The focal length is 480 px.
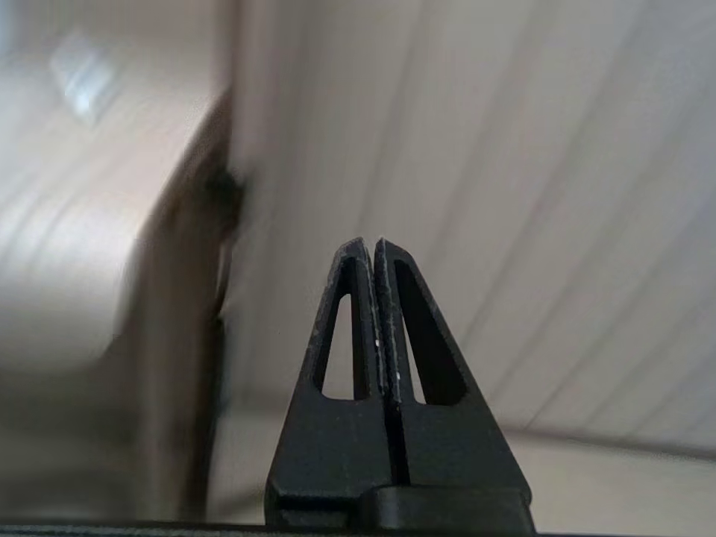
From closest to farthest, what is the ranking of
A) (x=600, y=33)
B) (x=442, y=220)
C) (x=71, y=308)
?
(x=71, y=308)
(x=600, y=33)
(x=442, y=220)

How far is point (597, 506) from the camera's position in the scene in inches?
40.55

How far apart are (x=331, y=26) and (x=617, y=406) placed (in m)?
0.974

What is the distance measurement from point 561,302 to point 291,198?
498 mm

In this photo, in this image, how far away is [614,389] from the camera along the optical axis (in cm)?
102.7

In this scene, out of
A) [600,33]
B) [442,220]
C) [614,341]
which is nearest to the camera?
[600,33]

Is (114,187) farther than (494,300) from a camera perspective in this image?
No

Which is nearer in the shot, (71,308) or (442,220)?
(71,308)

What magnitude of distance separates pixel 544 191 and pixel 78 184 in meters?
0.622

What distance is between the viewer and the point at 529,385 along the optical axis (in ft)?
3.345

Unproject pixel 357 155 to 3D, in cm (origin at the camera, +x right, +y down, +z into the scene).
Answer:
(-0.2, -15.6, 65.8)

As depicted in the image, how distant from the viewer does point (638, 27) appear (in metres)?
0.546

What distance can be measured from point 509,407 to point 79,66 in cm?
102.5

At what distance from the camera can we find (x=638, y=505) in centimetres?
105.1

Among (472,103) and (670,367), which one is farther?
(670,367)

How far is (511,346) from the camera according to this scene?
93.2 cm

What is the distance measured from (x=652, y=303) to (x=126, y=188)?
2.880 feet

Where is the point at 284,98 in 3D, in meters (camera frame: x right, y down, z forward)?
(-0.094, -0.214, 0.599)

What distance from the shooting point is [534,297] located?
842 millimetres

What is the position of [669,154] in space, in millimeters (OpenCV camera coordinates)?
(410, -152, 658)

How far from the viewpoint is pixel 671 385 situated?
101.5 centimetres

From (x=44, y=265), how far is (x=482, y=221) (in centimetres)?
62.5

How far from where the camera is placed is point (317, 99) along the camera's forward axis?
1.977 ft
